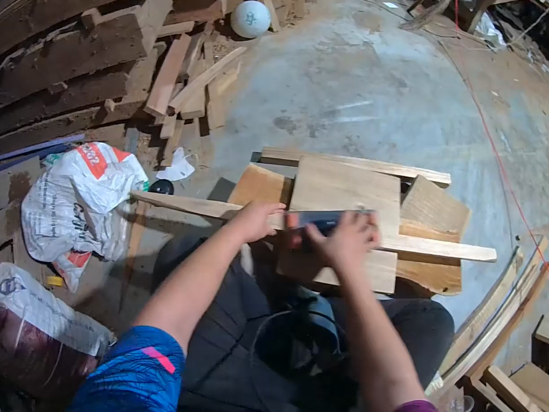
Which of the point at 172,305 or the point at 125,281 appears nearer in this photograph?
the point at 172,305

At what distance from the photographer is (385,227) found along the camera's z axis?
0.650 m

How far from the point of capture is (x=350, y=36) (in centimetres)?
115.8

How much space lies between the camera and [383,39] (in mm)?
1178

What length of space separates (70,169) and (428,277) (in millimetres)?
976

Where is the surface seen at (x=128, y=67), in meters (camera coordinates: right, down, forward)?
(-0.430, -0.392, 0.648)

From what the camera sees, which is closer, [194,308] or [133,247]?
[194,308]

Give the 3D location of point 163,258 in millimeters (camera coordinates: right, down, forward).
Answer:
(-225, 107, 522)

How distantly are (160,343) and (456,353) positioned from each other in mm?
852

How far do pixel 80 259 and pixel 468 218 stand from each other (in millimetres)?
1217

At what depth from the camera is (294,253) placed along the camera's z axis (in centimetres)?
60.9

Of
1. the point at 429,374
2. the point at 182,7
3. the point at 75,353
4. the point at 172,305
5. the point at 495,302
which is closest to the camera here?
the point at 172,305

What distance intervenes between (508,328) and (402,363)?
734 millimetres

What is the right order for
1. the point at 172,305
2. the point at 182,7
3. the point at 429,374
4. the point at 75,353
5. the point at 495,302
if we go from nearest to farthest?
the point at 172,305, the point at 429,374, the point at 75,353, the point at 495,302, the point at 182,7

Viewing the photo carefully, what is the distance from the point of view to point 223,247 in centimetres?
47.5

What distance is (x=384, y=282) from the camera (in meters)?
0.615

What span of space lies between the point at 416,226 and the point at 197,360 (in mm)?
630

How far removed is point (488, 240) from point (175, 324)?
3.414ft

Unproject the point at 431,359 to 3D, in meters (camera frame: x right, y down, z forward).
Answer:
(0.321, 0.327, 0.447)

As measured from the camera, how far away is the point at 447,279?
64.5 centimetres

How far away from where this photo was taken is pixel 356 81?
102.0 centimetres

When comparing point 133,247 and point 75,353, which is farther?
point 133,247

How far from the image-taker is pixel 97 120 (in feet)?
2.682
